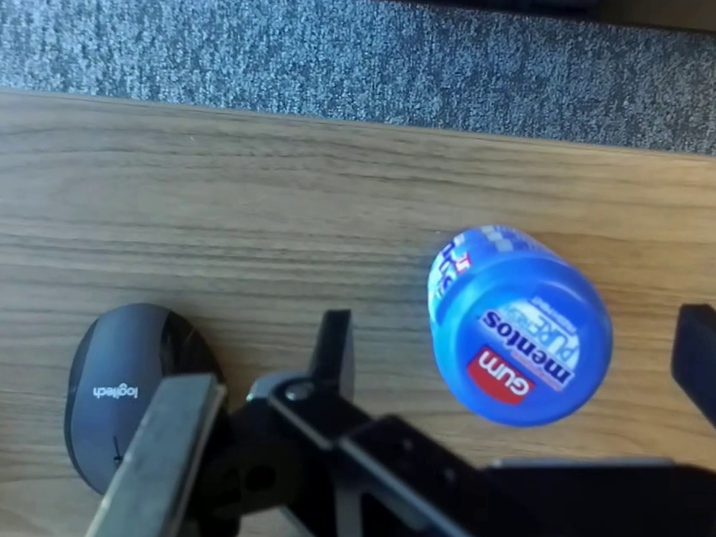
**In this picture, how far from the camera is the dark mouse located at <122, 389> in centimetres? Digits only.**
26

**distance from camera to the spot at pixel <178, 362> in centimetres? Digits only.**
27

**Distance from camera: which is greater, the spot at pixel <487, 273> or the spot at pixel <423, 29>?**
spot at pixel <423, 29>

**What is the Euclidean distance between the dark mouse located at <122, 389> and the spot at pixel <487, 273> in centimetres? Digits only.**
17

